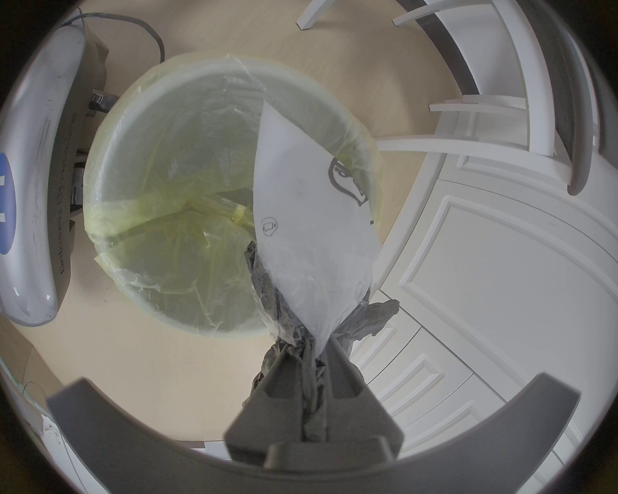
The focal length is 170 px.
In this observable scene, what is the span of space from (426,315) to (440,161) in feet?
1.549

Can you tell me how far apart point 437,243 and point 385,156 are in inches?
11.15

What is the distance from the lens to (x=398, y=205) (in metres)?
0.512

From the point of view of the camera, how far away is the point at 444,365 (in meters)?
0.282

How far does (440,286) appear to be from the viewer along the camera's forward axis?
361mm

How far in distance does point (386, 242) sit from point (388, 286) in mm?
152

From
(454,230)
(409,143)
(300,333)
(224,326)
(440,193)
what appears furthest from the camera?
(440,193)

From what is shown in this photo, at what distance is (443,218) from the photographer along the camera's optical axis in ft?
1.277

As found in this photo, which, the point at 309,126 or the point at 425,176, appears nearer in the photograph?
the point at 309,126

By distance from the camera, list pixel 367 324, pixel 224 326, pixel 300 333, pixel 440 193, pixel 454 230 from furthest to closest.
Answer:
1. pixel 440 193
2. pixel 454 230
3. pixel 224 326
4. pixel 367 324
5. pixel 300 333

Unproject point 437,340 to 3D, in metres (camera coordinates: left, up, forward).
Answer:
(-0.325, -0.236, 0.322)

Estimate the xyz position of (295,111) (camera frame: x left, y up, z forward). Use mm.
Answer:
(9, 97, 99)

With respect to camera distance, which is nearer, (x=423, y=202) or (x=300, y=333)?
(x=300, y=333)

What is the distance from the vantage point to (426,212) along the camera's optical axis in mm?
437

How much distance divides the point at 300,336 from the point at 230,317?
11.7 cm

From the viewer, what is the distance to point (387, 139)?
30.2cm

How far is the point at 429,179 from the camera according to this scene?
44.7 centimetres

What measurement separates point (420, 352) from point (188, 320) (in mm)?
507

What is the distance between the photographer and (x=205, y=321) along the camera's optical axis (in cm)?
13.5

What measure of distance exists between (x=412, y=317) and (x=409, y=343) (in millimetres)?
73

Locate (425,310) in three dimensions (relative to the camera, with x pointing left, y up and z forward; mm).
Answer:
(-312, -168, 376)

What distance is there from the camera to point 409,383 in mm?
330

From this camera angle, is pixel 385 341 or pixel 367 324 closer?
pixel 367 324
